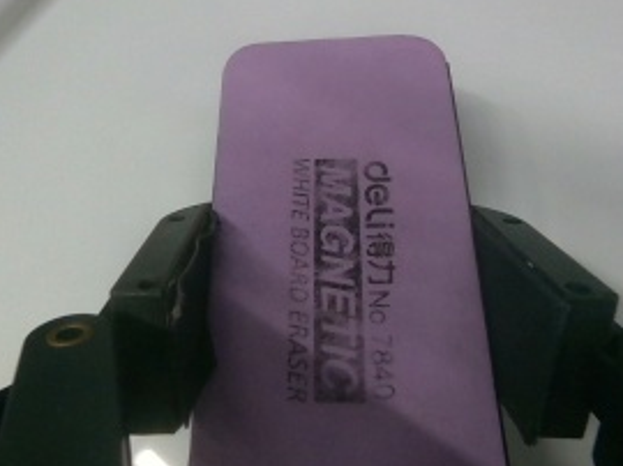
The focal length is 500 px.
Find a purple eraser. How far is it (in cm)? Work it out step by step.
Location: (347, 409)
Edges: (213, 266), (474, 266)
Span in pixels = 474 - 213 = 261 px
Actual span ≈ 4.3 cm
Depth = focal length × actual span / span in pixels = 500 × 4.3 / 261 = 8.2 cm
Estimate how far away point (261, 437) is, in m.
0.075
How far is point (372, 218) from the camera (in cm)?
8.5
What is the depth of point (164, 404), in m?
0.072
